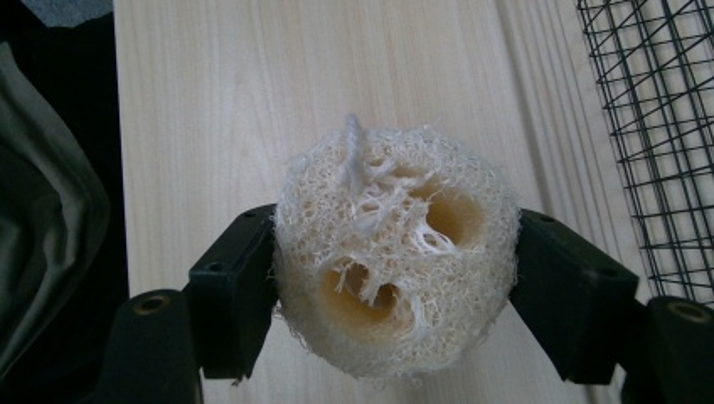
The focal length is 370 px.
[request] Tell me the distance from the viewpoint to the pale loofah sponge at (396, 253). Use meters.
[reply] The pale loofah sponge at (396, 253) sits about 0.071 m away.
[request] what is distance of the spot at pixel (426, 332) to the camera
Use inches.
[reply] It's roughly 2.8 in from the lens.
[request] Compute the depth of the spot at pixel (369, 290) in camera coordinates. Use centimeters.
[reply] 7.3 cm, roughly.
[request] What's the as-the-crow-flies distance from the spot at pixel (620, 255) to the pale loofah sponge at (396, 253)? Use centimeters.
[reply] They're about 14.7 cm apart.
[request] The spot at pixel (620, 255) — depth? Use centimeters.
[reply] 16.4 cm.
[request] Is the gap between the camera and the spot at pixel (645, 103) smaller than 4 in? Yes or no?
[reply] No
